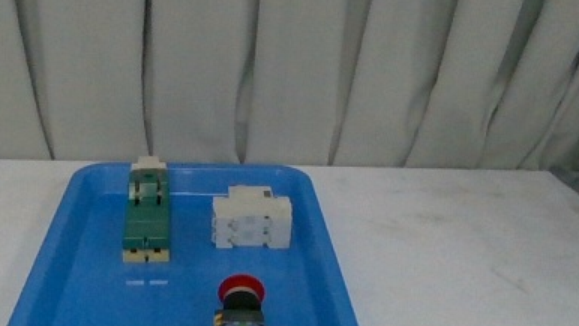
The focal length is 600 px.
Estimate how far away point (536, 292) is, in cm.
54.4
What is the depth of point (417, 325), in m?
0.503
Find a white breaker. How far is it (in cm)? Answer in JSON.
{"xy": [251, 218], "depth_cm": 57.7}
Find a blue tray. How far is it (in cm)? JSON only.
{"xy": [96, 317], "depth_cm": 50.2}
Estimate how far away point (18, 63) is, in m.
0.668
